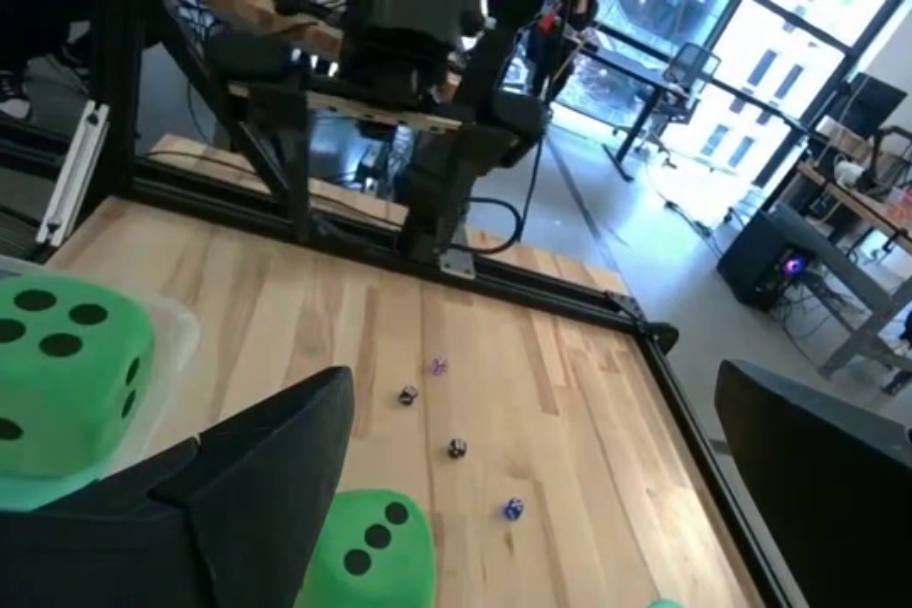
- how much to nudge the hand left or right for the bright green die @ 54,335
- 23.4 cm left
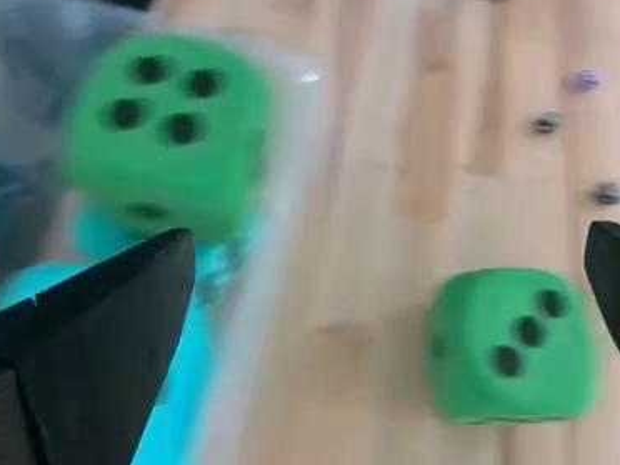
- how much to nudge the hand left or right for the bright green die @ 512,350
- 7.4 cm right
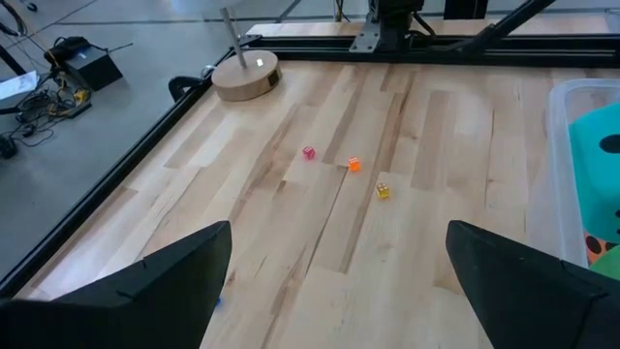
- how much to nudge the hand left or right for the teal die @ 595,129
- 19.2 cm right
